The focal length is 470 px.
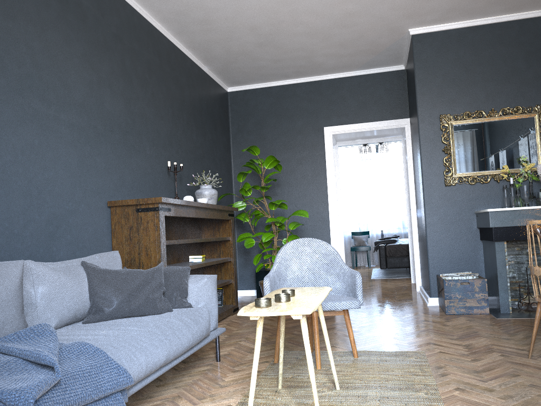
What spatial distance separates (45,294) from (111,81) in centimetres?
201

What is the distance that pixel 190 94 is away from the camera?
5399 millimetres

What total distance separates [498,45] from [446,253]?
226cm

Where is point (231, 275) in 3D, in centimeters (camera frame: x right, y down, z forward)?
(-43, 72, 519)

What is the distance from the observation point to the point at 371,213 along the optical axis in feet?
35.1

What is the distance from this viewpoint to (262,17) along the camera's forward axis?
4.66 m

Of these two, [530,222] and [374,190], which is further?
[374,190]

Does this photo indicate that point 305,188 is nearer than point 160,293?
No

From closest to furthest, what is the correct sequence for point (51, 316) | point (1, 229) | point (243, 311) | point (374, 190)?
point (243, 311)
point (51, 316)
point (1, 229)
point (374, 190)

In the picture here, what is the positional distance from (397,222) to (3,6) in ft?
30.1

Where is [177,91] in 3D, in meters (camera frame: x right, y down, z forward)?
(-1.00, -1.29, 5.05)

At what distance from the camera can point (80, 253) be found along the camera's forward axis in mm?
3236

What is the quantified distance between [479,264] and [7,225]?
4.34 metres

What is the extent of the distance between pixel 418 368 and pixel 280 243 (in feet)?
12.7

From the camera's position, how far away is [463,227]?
4958mm

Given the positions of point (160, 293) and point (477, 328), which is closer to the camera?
point (160, 293)

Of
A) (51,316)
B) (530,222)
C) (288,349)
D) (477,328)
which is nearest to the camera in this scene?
(51,316)

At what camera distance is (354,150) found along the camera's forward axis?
35.7ft

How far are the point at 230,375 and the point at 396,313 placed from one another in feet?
7.52

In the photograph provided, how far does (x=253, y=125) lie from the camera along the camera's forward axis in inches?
264

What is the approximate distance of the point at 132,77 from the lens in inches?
162

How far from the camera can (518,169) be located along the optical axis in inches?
190

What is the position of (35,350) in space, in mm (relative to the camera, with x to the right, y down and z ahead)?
(-831, 495, 1653)
